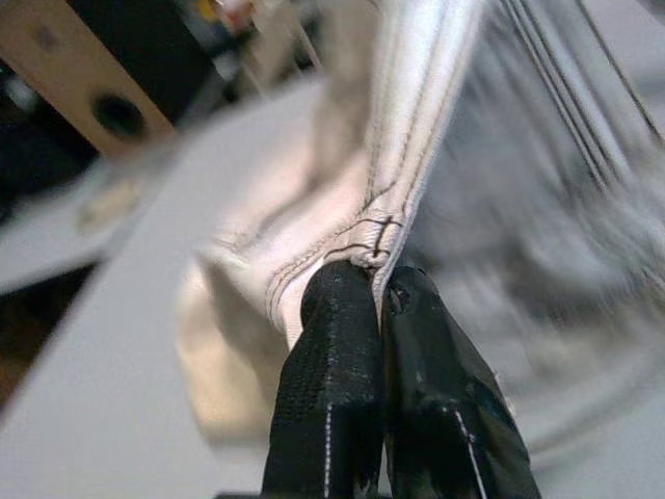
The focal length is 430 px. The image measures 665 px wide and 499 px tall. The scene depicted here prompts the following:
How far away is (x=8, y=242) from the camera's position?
811 millimetres

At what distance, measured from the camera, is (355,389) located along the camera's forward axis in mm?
58

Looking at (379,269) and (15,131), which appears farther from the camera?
(15,131)

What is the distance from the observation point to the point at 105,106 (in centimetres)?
86.2

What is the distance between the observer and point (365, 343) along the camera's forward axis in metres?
0.065

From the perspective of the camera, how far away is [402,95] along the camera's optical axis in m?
0.094

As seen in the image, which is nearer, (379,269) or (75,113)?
(379,269)

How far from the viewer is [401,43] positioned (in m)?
0.097

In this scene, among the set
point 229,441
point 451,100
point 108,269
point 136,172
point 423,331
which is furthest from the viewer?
point 136,172

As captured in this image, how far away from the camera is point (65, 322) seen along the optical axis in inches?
19.28

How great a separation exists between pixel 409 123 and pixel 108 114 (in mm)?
957

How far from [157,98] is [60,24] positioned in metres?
0.199

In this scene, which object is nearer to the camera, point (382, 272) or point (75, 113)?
point (382, 272)

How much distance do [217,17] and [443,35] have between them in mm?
1119

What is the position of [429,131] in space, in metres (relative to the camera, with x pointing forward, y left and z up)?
(0.091, -0.020, 0.026)

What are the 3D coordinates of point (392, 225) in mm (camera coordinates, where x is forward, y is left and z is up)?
(84, -11, 5)

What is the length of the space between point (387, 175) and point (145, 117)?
0.909m

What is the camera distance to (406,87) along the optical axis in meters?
0.094

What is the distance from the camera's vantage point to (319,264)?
86 millimetres

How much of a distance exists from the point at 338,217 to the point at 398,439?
75 millimetres

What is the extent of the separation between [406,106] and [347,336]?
0.181ft

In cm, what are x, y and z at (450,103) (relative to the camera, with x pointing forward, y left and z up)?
(9.3, -2.5, 3.3)

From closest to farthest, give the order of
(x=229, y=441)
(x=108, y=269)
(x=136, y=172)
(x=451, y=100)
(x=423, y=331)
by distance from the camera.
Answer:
(x=423, y=331) → (x=451, y=100) → (x=229, y=441) → (x=108, y=269) → (x=136, y=172)
